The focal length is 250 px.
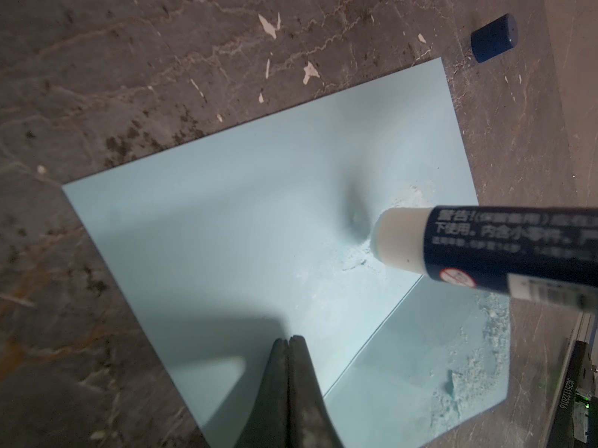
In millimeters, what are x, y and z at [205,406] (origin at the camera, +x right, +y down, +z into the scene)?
(-31, 56, 83)

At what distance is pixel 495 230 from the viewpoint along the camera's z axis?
2.86 inches

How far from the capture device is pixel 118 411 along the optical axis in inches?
2.77

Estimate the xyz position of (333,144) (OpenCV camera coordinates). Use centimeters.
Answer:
(1.6, -3.5, 11.8)

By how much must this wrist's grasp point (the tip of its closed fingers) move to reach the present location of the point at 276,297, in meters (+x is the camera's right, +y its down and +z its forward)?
(-0.004, -0.020, 0.003)

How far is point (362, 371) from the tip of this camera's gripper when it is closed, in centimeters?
4.7

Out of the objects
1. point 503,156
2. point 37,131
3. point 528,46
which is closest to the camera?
point 37,131

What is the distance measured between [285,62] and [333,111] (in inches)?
1.19

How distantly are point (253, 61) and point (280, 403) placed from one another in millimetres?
110

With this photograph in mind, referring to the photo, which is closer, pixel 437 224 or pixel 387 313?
pixel 437 224

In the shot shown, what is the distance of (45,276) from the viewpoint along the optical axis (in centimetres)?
6.2

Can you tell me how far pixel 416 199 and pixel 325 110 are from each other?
3.11 inches

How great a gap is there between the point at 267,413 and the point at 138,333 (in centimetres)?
4.2

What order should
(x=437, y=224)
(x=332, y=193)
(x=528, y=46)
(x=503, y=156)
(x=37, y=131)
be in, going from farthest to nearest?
(x=528, y=46) → (x=503, y=156) → (x=332, y=193) → (x=437, y=224) → (x=37, y=131)

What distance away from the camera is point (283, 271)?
101 mm

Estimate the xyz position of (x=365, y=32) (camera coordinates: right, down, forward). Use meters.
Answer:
(0.037, -0.099, 0.136)

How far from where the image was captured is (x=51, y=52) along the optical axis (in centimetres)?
6.2

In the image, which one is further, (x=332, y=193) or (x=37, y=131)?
(x=332, y=193)

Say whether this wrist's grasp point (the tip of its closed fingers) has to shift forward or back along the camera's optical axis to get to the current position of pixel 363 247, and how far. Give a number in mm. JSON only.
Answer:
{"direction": "forward", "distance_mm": 31}

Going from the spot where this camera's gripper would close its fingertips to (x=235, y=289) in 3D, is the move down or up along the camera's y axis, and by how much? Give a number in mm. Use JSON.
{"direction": "up", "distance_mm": 25}

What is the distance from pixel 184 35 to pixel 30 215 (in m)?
0.068

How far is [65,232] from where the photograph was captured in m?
0.064

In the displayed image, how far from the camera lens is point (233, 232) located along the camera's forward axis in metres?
0.090

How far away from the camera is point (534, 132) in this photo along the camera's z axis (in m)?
0.308

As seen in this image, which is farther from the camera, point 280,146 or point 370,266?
point 370,266

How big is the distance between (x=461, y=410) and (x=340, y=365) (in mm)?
65

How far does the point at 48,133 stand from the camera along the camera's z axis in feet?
0.204
